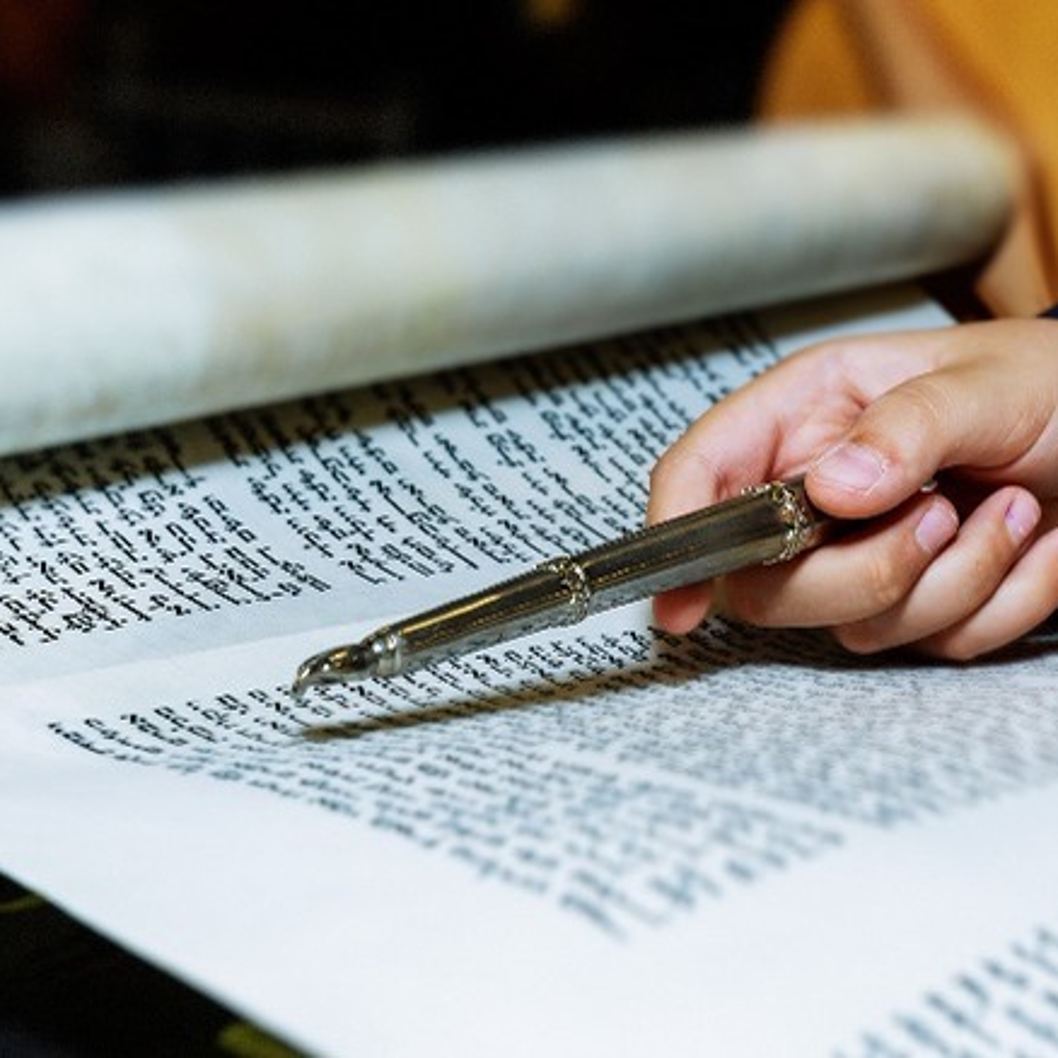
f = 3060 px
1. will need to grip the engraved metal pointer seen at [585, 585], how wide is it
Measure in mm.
11 mm wide.
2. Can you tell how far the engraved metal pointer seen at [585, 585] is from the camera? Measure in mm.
Looks like 576 mm.
